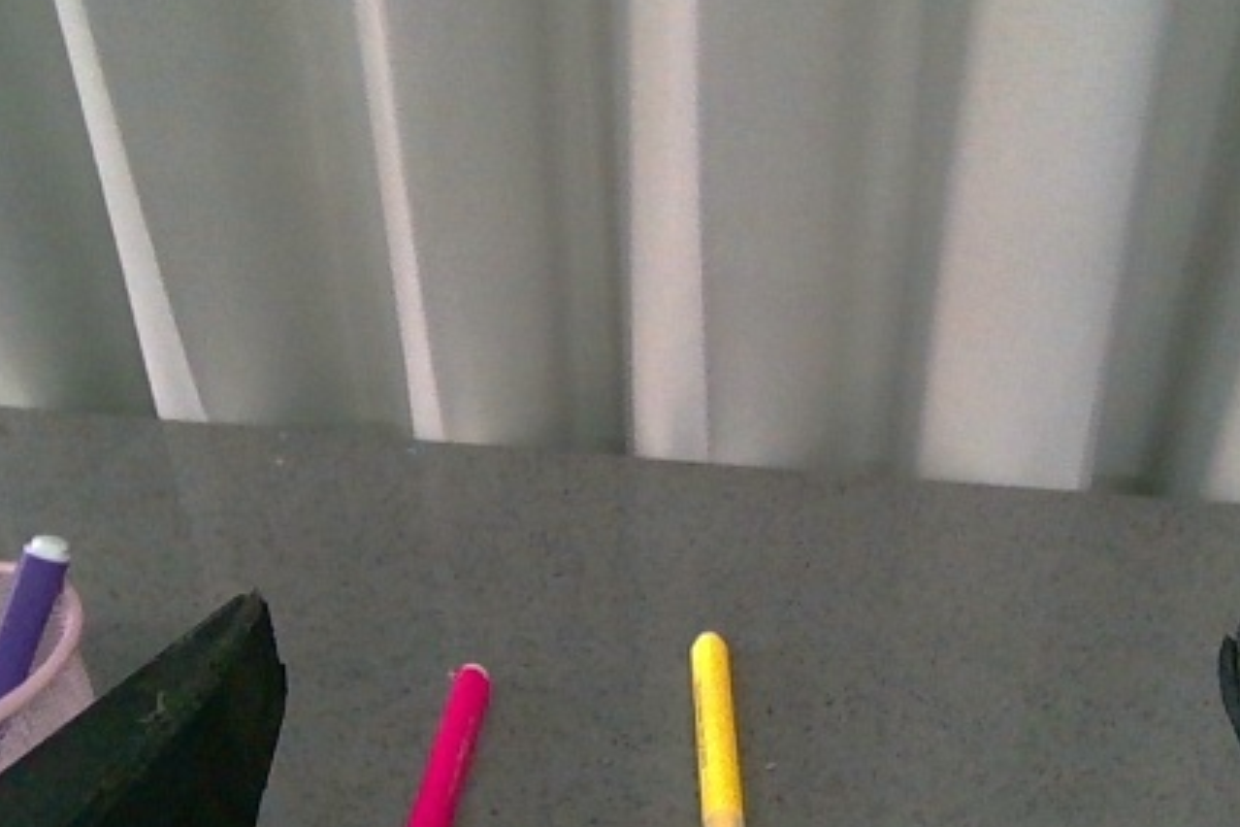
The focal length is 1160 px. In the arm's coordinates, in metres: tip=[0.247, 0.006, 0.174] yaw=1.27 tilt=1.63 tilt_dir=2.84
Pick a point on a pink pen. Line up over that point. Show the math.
Pink pen: pixel (429, 825)
Going straight down, the gripper lands: below the picture
Error right in the picture ≈ -0.094 m
Error up in the picture ≈ 0.226 m
Picture right, in the arm's axes = (cos(yaw), sin(yaw)) = (cos(1.27), sin(1.27)) = (0.296, 0.955)
Picture up, in the arm's axes = (-sin(yaw), cos(yaw)) = (-0.955, 0.296)
Move = error right × picture right + error up × picture up = -0.094 × (0.296, 0.955) + 0.226 × (-0.955, 0.296) = (-0.244, -0.023) m
Target = tip + move = (0.247, 0.006) + (-0.244, -0.023) = (0.003, -0.017) m
Distance to move = √((-0.244)² + (-0.023)²) = 0.245 m
Lined up before moving (within 0.02 m)? 0.245 ≥ 0.02, so no
